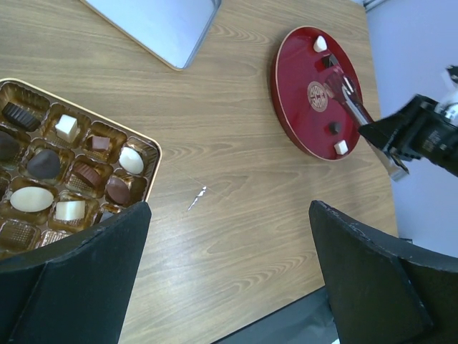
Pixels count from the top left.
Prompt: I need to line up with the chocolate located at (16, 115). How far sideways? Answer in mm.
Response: left 228 millimeters

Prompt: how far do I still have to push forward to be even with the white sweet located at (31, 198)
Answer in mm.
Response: roughly 90 millimeters

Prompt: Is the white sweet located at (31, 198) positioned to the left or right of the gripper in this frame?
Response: left

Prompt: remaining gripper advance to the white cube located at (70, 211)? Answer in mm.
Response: roughly 86 millimeters

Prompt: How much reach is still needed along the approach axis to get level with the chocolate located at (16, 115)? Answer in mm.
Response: roughly 157 millimeters

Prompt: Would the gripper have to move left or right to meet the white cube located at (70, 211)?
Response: left

